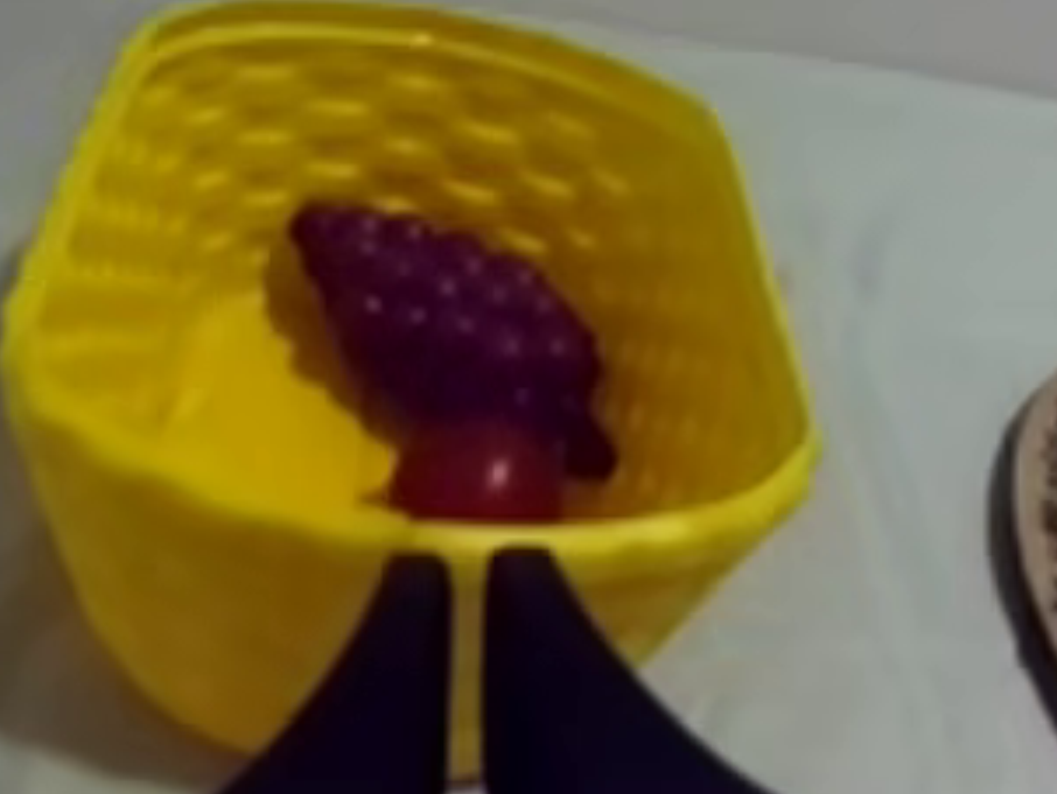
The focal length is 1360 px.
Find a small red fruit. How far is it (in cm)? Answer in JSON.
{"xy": [474, 473], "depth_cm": 37.3}
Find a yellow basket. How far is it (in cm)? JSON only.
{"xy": [155, 236], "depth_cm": 43.3}
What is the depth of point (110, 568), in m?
0.291
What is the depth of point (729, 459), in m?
0.347
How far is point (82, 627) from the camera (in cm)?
36.3
